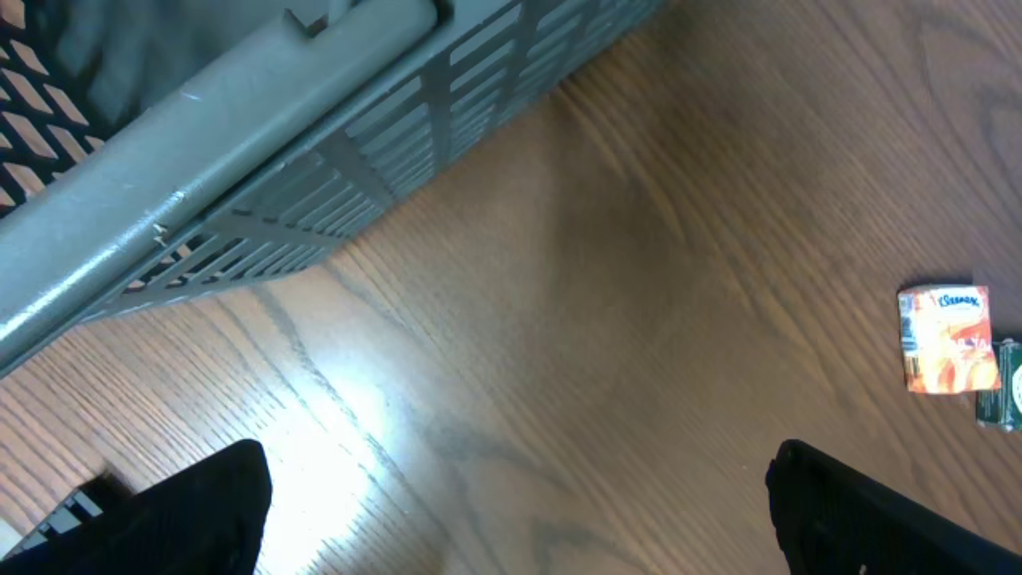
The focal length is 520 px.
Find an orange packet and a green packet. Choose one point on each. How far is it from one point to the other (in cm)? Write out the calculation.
Orange packet: pixel (946, 310), depth ≈ 35.5 cm
Green packet: pixel (998, 404), depth ≈ 37.0 cm
Difference across the image ≈ 8.5 cm
Depth difference = 37.0 − 35.5 = 1.5 cm
Total distance = √(difference across the image² + depth difference²) = √(8.5² + 1.5²) = 8.6 cm
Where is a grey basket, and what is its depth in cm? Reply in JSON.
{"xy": [272, 150], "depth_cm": 11.6}
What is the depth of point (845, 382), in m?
0.378
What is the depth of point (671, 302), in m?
0.367
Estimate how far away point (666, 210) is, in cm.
36.8
